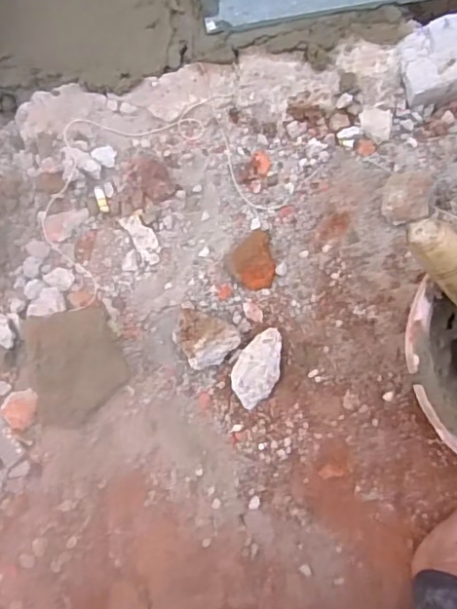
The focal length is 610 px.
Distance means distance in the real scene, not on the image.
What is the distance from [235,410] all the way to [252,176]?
0.823 feet

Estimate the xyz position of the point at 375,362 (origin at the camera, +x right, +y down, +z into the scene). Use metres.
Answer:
(0.149, 0.057, 0.616)

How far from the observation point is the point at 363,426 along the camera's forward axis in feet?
2.004

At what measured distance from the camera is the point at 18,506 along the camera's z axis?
62.0 cm

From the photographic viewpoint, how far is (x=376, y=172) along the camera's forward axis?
654mm

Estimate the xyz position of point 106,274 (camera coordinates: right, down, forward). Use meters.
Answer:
(-0.127, -0.034, 0.642)

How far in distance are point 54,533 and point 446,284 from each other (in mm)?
441

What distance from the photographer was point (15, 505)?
62.0 cm

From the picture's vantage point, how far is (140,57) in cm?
65.7

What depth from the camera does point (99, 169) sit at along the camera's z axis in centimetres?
64.6

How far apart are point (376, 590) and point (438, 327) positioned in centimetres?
25.9

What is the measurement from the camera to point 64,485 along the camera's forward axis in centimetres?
62.2

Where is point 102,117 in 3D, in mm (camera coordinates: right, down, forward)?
(-135, -203, 649)

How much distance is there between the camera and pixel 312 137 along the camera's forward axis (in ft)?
2.183

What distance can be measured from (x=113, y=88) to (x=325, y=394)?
392 mm

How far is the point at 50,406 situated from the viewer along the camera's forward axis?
0.607 m

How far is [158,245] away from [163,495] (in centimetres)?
25.3

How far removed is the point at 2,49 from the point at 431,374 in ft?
1.837
